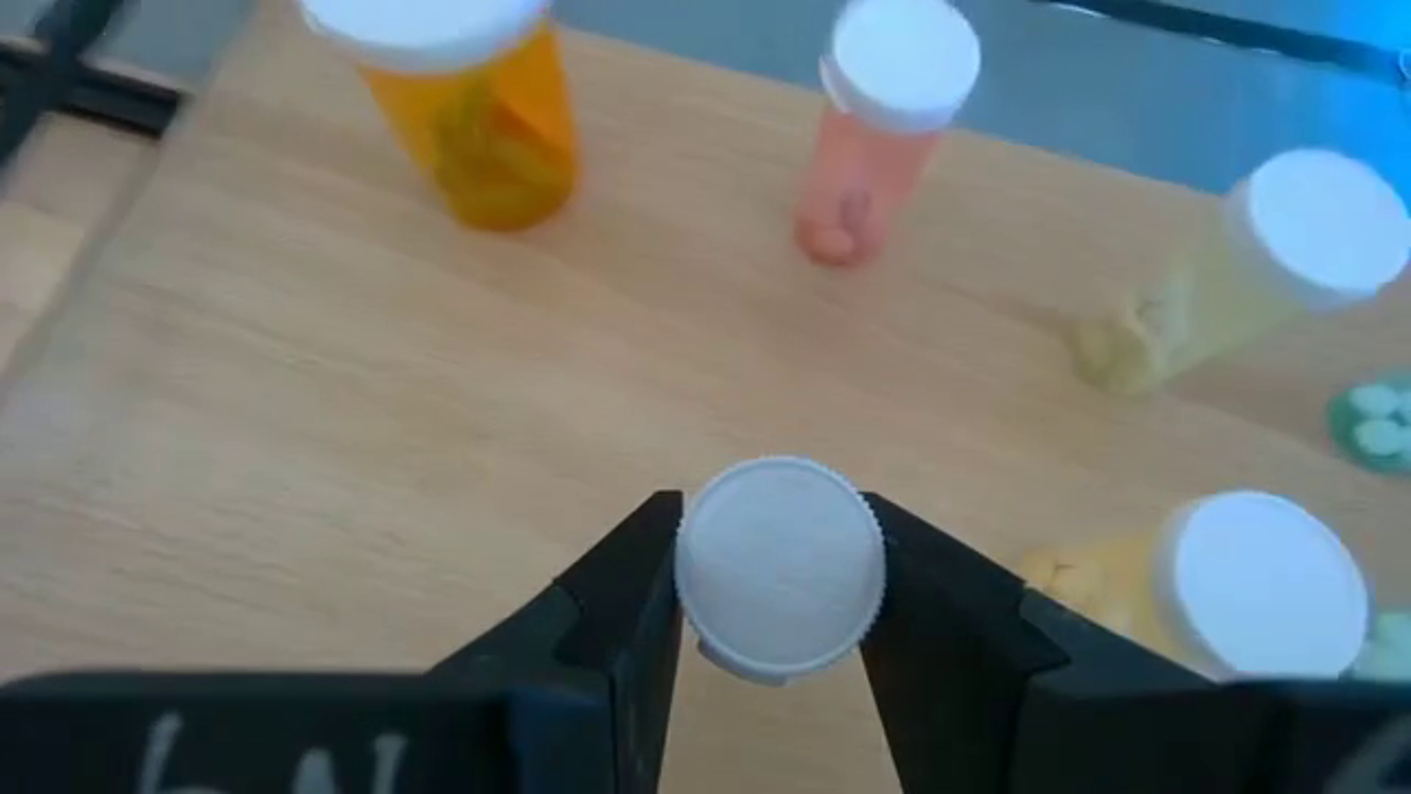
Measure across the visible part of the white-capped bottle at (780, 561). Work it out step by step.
Real size: about 2.8 cm
Opposite edges: (780, 457), (780, 684)
Apparent size = 684 - 457 = 227 px
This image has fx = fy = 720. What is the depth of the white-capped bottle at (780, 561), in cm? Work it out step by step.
Depth = focal length * real size / apparent size = 720 * 2.8 / 227 = 8.9 cm
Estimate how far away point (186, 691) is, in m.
0.03
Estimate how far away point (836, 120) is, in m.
0.14
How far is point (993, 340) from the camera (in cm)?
17.2
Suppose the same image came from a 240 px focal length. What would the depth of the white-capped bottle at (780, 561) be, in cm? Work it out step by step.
Depth = focal length * real size / apparent size = 240 * 2.8 / 227 = 3.0 cm
